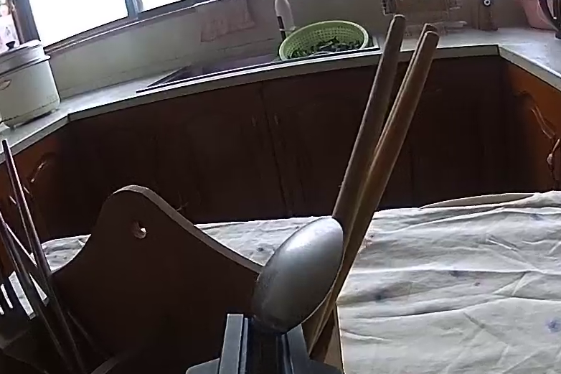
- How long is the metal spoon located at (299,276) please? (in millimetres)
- Approximately 34 millimetres.
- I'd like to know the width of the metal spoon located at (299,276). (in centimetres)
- Approximately 1.7 centimetres.
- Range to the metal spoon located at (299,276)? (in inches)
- Approximately 4.2 inches.
